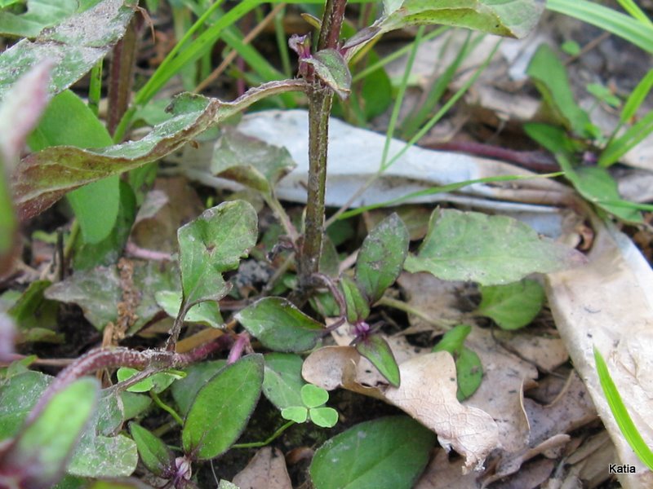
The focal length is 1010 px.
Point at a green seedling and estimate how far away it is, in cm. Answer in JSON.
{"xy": [312, 408], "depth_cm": 21.8}
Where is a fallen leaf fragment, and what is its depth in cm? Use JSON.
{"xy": [415, 397], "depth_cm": 22.3}
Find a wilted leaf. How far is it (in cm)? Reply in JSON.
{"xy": [106, 160], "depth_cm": 19.7}
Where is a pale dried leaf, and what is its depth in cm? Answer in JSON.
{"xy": [502, 389], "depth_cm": 23.9}
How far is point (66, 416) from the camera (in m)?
0.15
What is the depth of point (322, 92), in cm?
20.8
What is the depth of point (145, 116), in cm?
25.4
